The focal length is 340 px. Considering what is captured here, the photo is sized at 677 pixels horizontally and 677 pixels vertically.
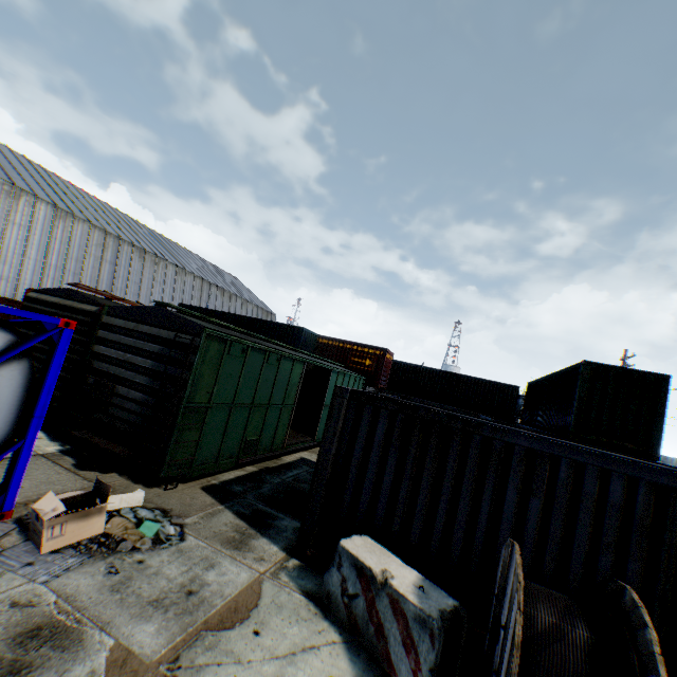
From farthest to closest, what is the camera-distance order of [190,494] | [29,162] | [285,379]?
1. [29,162]
2. [285,379]
3. [190,494]

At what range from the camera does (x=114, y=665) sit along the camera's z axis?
3.23 metres

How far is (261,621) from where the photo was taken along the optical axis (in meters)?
4.22

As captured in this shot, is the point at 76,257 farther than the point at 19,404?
Yes

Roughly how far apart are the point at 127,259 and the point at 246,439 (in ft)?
109

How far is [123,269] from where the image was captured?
3400cm

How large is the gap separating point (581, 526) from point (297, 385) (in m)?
8.61

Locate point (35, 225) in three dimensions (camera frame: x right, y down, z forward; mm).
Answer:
(-24201, -8996, 27031)

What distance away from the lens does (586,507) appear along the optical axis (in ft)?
15.1

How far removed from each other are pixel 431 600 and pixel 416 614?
274 mm

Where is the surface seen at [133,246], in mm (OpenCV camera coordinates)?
(-21202, -9478, 35062)

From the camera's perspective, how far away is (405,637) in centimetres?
388

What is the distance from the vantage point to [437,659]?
3.62 metres

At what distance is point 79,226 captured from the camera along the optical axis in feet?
99.2

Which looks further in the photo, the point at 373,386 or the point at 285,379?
the point at 373,386

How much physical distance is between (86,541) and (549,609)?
5.97 metres

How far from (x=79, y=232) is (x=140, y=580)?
35.3m

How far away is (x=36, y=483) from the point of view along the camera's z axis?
6.11 metres

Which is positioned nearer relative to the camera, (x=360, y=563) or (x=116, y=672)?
(x=116, y=672)

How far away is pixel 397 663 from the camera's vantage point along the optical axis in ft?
12.7

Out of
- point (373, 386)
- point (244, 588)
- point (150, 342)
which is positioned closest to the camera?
point (244, 588)

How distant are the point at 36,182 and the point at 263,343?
34.3m

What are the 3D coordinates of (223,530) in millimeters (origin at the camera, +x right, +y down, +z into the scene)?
(-2070, 3463, 6105)
